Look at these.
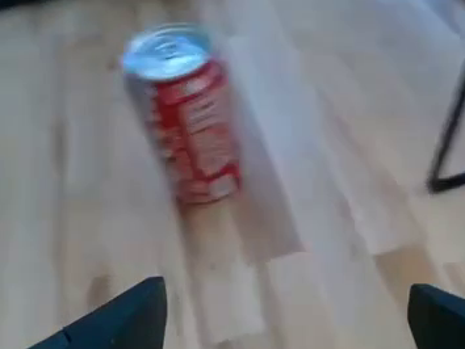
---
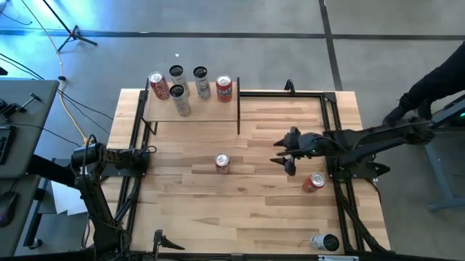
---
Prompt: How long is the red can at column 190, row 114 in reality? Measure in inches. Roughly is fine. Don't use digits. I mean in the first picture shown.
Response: Five inches.

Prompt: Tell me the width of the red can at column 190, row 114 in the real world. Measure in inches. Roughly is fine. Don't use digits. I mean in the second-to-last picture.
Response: Two inches.

